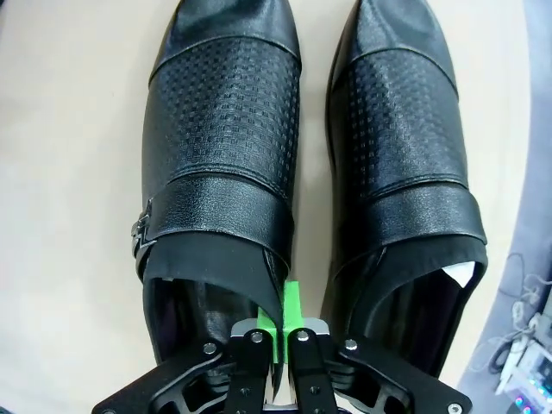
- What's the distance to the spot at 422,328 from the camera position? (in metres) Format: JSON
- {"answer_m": 0.171}
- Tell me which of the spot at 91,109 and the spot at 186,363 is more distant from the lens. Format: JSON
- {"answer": "spot at 91,109"}
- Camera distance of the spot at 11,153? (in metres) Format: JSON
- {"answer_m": 0.176}
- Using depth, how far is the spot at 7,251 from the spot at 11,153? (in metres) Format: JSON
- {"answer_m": 0.084}
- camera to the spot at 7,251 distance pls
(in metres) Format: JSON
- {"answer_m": 0.194}
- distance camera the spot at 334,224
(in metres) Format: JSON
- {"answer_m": 0.206}
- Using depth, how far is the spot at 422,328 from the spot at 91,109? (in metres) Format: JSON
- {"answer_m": 0.257}
